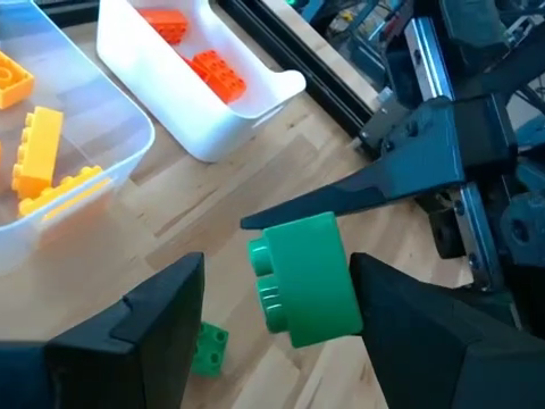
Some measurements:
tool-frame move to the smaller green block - 3.9 cm left, 13.2 cm down, 12.0 cm forward.
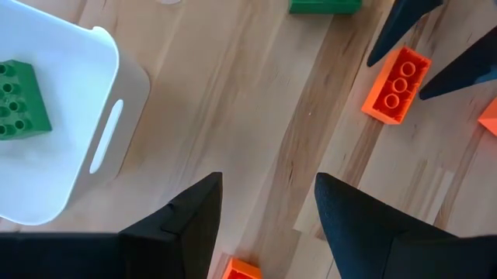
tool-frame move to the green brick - 21.0 cm left, 1.4 cm up, 12.0 cm forward.
